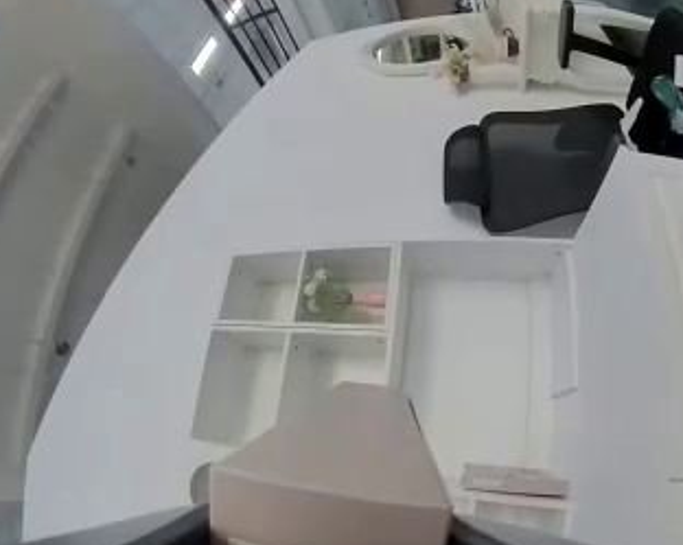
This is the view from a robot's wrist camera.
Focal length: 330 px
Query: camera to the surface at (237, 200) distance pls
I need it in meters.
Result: 1.804 meters
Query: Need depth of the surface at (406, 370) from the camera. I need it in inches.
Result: 43.0 inches
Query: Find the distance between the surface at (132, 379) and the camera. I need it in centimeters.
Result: 145.6 centimeters
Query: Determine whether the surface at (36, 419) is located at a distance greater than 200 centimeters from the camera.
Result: yes
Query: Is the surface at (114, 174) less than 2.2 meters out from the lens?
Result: no
